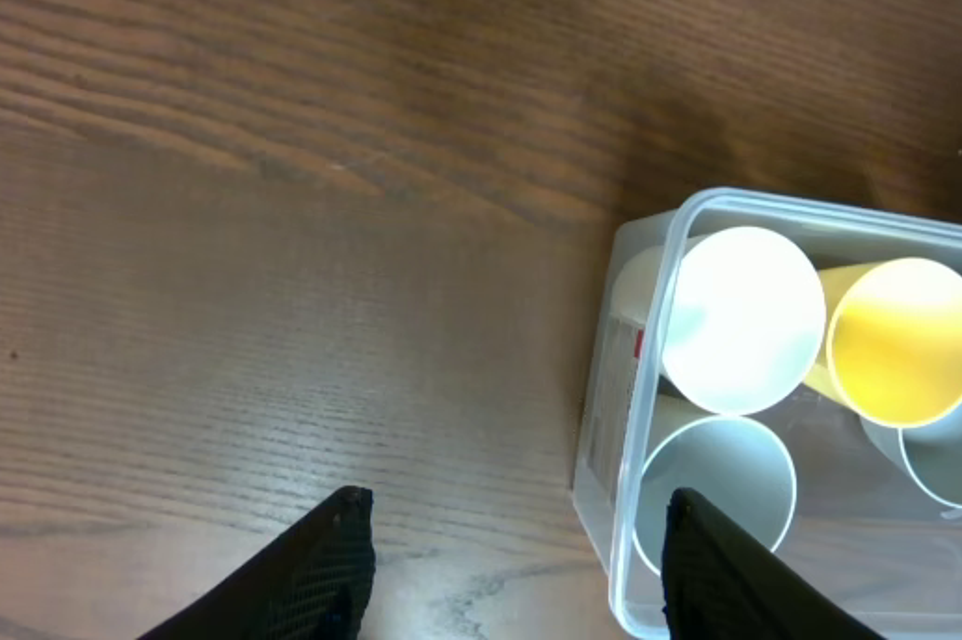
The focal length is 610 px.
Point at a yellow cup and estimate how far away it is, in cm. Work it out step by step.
Pixel: (899, 369)
Edge pixels: (887, 424), (912, 258)
Apparent size = sqrt((912 - 887)^2 + (424 - 258)^2) = 168 px
Physical size: about 7.4 cm
Depth = focal length * physical size / apparent size = 610 * 7.4 / 168 = 26.9 cm
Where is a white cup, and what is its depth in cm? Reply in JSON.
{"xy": [717, 454], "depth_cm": 30.0}
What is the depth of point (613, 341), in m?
0.298
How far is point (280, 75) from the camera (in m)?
0.287
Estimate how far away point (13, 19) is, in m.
0.264
